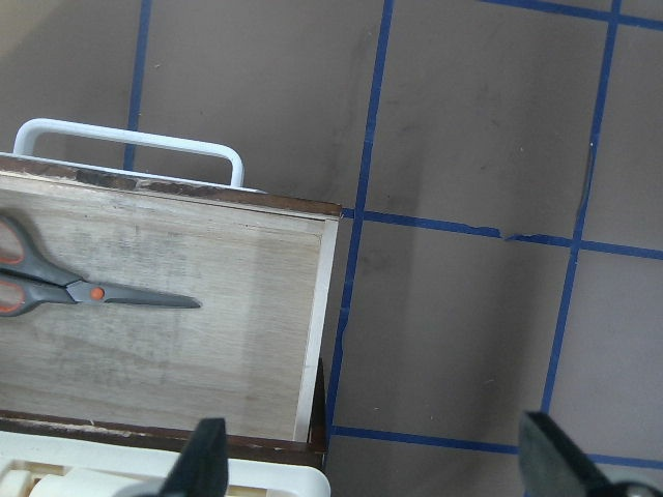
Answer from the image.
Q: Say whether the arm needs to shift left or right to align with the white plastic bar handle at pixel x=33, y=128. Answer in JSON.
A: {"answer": "left"}
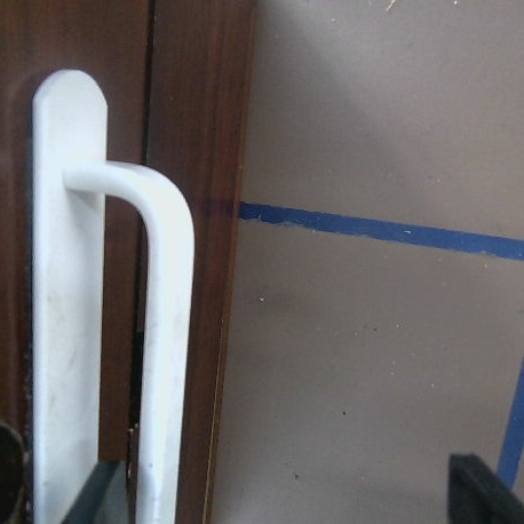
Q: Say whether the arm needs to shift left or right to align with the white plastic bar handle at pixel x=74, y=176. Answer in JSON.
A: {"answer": "left"}
